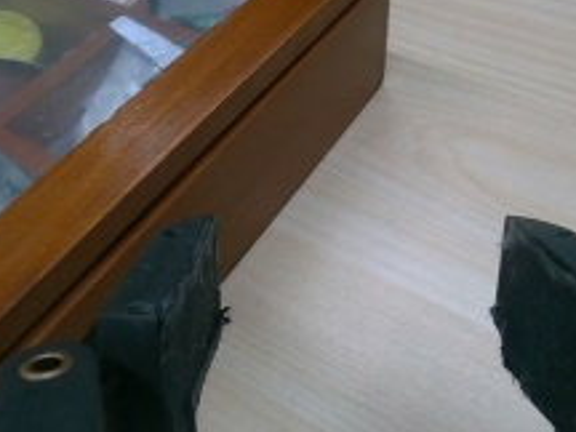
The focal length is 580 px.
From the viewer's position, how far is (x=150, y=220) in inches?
5.73

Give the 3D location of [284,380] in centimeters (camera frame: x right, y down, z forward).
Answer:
(-0.1, 4.8, 17.1)

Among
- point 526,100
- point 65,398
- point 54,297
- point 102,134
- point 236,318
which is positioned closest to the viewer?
point 65,398

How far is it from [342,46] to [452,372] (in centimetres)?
11.1

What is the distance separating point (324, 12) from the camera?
0.18 metres

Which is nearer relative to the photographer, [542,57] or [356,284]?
[356,284]

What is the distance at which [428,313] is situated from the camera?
0.592 ft

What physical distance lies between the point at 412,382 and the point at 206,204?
79 mm

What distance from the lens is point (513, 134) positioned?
224 millimetres

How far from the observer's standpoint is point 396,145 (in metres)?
0.23

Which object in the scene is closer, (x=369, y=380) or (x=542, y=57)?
(x=369, y=380)

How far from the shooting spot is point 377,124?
233mm

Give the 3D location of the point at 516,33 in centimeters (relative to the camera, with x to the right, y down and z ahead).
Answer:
(10.5, -8.4, 26.1)

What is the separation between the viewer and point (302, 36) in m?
0.17

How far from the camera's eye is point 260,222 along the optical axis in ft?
0.65

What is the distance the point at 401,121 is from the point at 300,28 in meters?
0.08

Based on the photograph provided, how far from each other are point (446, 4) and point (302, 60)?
0.14 m

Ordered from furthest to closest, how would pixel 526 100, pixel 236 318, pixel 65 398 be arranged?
pixel 526 100 → pixel 236 318 → pixel 65 398

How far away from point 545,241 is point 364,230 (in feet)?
0.39

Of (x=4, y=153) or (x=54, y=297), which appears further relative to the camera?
(x=4, y=153)

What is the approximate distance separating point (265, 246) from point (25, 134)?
0.08 metres

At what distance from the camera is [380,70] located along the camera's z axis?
0.24m

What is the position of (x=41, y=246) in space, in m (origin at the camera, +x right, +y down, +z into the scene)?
(-0.054, 0.007, 0.128)
